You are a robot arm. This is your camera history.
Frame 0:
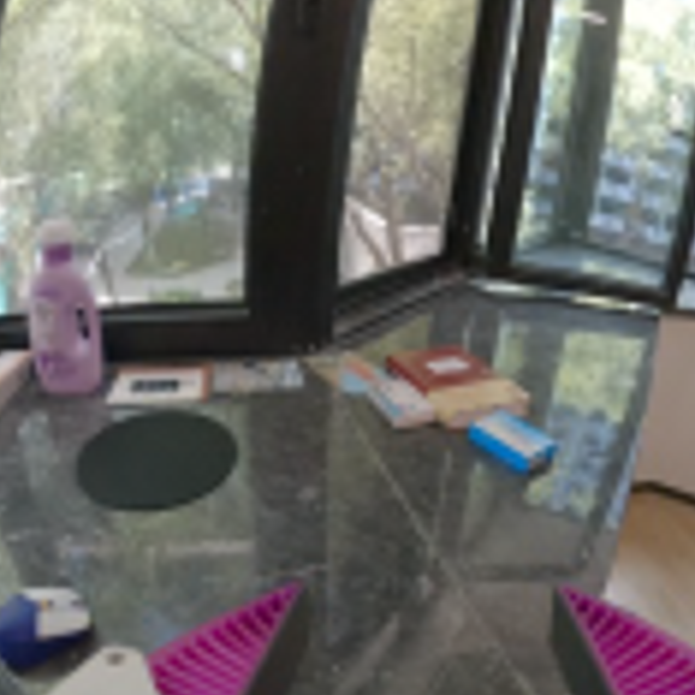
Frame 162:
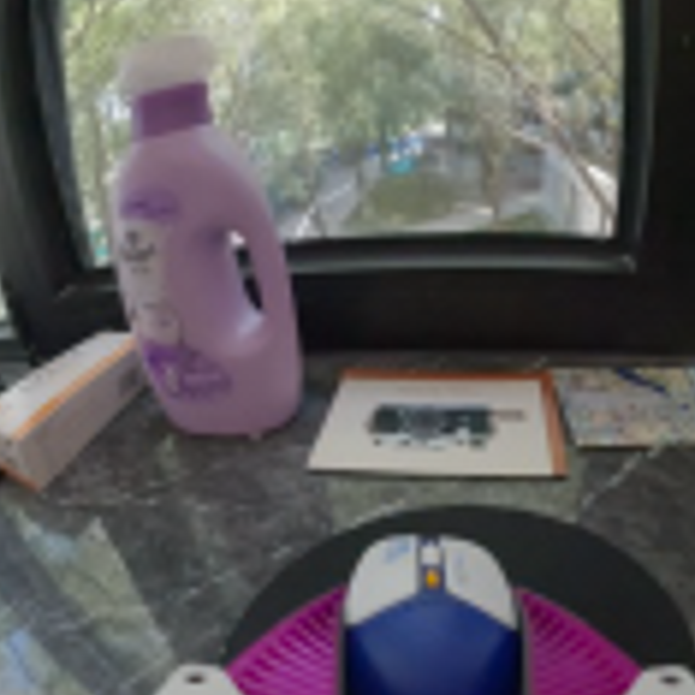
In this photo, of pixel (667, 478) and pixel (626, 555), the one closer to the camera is pixel (626, 555).
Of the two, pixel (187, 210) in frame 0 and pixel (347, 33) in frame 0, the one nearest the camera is pixel (347, 33) in frame 0.
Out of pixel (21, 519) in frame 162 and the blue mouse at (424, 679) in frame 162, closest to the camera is the blue mouse at (424, 679) in frame 162.
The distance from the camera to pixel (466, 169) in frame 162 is 40.3 cm.
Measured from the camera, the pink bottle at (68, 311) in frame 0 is 71.0 cm away.
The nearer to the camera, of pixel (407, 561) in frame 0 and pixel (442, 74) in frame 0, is pixel (407, 561) in frame 0.
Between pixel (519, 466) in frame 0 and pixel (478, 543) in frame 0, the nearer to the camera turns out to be pixel (478, 543) in frame 0.
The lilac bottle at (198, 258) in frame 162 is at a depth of 31.3 cm.
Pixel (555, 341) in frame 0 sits 110.6 cm from the camera.
